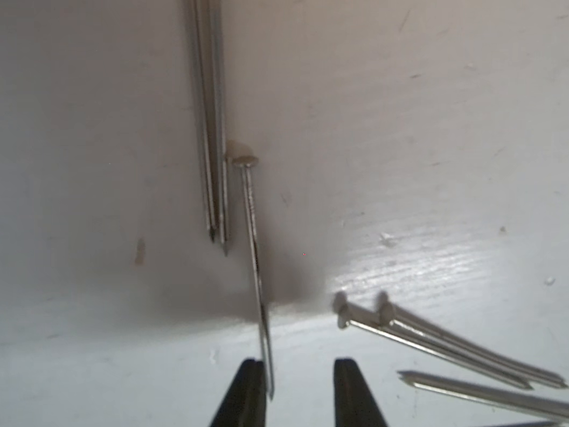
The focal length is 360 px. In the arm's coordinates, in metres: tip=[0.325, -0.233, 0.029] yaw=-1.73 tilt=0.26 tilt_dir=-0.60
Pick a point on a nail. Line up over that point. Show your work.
Nail: pixel (555, 411)
Spot straight below the gripper: (299, 330)
Gap right in the image ≈ 0.091 m
Gap up in the image ≈ -0.038 m
Image right, in the arm's axes = (cos(yaw), sin(yaw)) = (cos(-1.73), sin(-1.73)) = (-0.159, -0.987)
Image up, in the arm's axes = (-sin(yaw), cos(yaw)) = (0.987, -0.159)
Move = gap right × image right + gap up × image up = 0.091 × (-0.159, -0.987) + (-0.038) × (0.987, -0.159) = (-0.052, -0.084) m
Goal = tip + move = (0.325, -0.233) + (-0.052, -0.084) = (0.273, -0.317) m
Length of the move = √((-0.052)² + (-0.084)²) = 0.099 m
Lined up before moving (within 0.02 m)? 0.099 ≥ 0.02, so no
